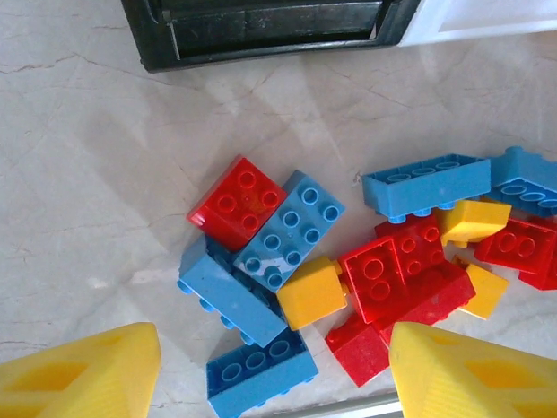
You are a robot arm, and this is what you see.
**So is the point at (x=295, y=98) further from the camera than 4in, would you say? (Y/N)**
Y

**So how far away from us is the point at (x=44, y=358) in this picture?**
69mm or so.

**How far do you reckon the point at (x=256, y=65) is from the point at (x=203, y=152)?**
They're about 54mm apart.

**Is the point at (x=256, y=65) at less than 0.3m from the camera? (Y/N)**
Y

